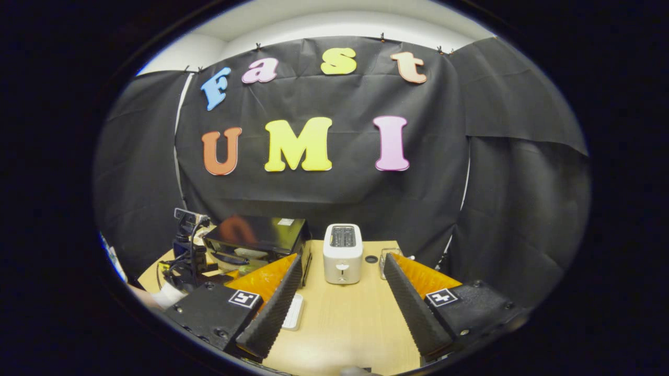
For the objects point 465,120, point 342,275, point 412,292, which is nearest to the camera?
point 412,292

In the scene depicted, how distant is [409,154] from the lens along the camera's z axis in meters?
0.745

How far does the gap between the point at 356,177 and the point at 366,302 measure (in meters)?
0.598

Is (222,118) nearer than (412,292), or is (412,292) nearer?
(412,292)

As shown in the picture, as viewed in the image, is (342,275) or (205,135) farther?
(205,135)

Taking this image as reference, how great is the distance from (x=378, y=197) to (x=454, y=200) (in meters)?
0.455

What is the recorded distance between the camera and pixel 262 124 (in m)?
0.765

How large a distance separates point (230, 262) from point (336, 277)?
35.2cm

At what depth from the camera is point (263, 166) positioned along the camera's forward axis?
2.659 feet

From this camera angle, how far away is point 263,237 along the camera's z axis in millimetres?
466

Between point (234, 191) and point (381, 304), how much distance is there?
3.070ft

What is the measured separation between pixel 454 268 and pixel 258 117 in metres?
1.493

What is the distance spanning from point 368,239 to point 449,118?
872 millimetres

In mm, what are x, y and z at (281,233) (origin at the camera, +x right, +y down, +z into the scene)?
(-174, 150, 501)

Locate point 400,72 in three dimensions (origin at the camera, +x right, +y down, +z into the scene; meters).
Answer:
(0.342, -0.729, 0.639)

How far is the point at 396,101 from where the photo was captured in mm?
691

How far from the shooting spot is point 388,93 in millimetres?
682

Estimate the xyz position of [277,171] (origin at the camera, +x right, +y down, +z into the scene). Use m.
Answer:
(-0.306, -0.119, 0.821)

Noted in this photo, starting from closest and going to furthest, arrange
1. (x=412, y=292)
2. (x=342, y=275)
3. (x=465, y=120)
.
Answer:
(x=412, y=292), (x=342, y=275), (x=465, y=120)

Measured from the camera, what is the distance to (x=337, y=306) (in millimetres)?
391

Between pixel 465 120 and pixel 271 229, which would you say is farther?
pixel 465 120

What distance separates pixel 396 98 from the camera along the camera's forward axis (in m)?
0.688

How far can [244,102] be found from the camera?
0.726 m
